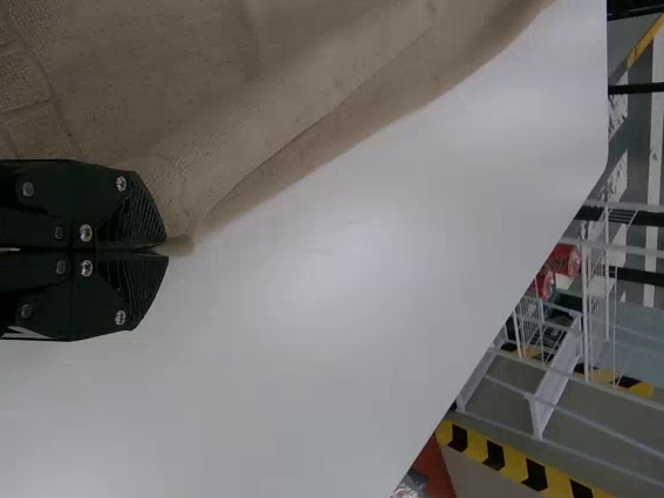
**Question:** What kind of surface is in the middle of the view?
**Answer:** It is a smooth, plain white tabletop.

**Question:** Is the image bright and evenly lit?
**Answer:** No, it is somewhat dim, with the top left corner noticeably darker.

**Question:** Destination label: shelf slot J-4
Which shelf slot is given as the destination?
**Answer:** Slot J-4

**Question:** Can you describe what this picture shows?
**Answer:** A black gripper is at the edge of a tan cloth on a smooth white surface, with white metal rails and yellow-and-black striped markings in the background.

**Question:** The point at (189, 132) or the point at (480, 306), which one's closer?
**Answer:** the point at (189, 132)

